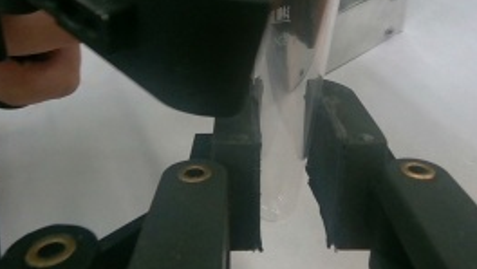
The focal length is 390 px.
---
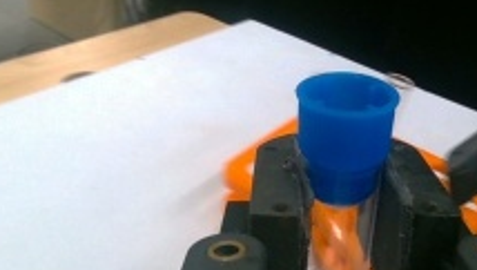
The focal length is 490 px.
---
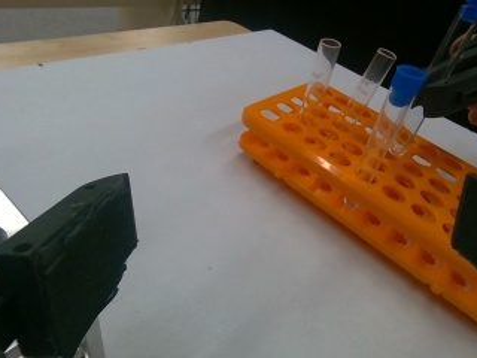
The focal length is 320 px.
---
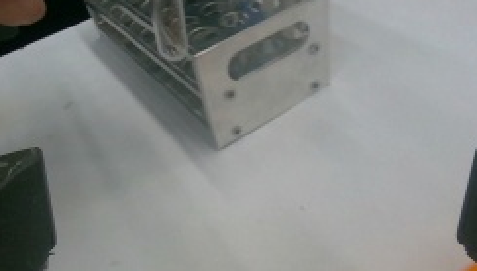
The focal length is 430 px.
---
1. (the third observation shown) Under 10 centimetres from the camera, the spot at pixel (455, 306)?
no
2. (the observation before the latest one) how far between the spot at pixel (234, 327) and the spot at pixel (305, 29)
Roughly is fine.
approx. 126 centimetres
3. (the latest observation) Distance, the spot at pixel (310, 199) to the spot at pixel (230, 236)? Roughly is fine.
approx. 5 centimetres
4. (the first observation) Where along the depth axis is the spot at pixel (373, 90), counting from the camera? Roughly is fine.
approx. 25 centimetres
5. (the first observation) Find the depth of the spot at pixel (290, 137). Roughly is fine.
approx. 9 centimetres
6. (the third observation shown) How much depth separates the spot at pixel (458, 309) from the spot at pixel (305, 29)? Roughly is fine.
approx. 101 centimetres
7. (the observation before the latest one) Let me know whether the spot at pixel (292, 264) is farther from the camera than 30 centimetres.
no
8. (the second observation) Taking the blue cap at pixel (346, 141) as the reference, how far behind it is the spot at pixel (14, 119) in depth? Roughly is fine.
approx. 31 centimetres
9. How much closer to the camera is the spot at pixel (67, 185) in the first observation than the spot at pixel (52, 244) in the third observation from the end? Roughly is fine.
4 centimetres
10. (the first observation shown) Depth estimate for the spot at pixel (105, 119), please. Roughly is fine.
approx. 28 centimetres
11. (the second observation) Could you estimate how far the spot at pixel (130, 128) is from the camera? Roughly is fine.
approx. 41 centimetres
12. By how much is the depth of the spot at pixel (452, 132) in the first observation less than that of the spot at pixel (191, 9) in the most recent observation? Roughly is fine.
7 centimetres
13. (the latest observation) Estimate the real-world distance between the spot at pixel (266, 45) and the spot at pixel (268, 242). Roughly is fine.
approx. 12 centimetres
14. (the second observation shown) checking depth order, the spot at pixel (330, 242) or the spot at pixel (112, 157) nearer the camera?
the spot at pixel (330, 242)
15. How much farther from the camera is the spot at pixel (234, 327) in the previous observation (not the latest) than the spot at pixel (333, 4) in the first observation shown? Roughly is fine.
11 centimetres
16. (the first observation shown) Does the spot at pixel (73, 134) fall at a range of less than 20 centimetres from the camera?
no
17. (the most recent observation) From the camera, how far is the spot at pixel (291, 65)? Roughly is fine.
approx. 29 centimetres
